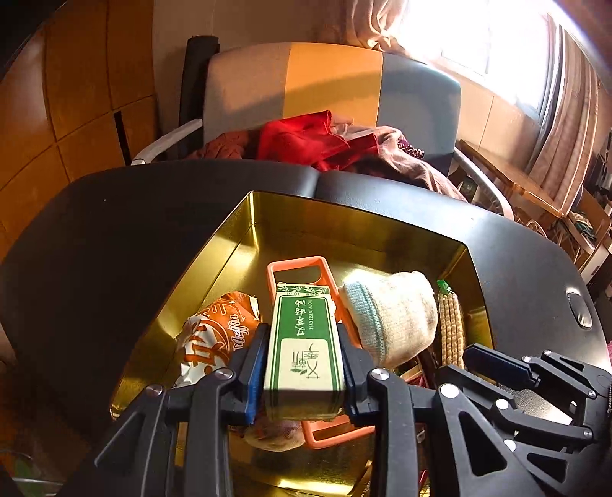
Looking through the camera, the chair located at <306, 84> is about 0.715 m away.
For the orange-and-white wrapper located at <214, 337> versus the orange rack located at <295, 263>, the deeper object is the orange rack.
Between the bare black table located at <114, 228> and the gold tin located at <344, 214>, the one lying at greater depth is the bare black table.
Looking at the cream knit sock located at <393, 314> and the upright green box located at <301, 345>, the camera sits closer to the upright green box.
